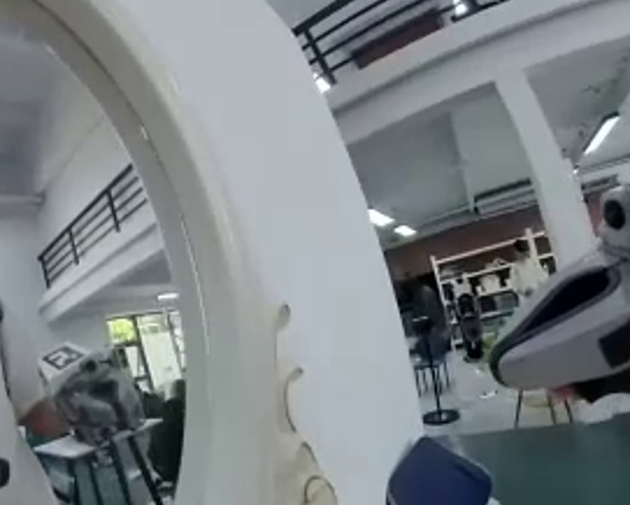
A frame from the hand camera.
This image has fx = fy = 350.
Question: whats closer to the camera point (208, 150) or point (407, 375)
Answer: point (208, 150)

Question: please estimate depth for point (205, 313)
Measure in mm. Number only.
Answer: 271

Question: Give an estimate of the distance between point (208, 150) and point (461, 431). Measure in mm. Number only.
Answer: 3163

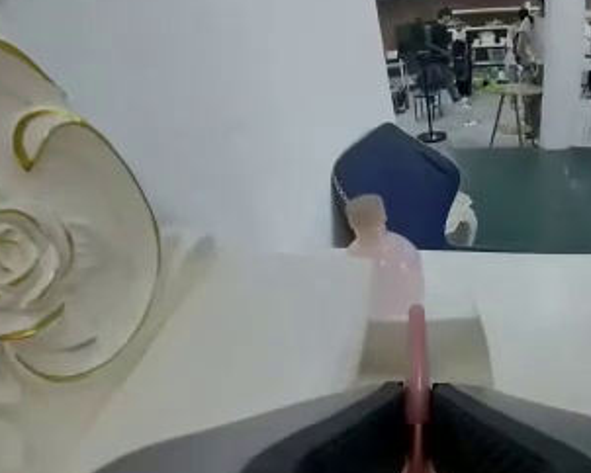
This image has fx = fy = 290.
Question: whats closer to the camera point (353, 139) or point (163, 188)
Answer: point (163, 188)

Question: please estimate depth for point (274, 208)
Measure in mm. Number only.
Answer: 362

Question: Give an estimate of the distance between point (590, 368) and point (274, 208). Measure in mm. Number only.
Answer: 351

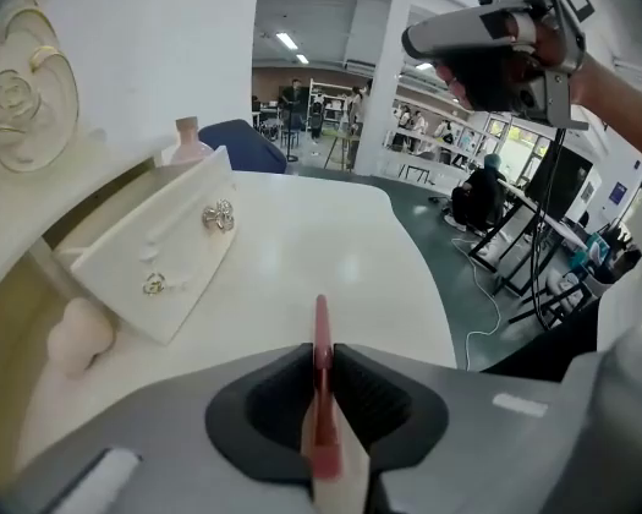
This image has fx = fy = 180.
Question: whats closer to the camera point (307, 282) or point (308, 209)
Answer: point (307, 282)

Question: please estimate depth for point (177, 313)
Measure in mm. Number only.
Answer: 103

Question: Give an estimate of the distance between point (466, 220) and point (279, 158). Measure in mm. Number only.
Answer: 2071

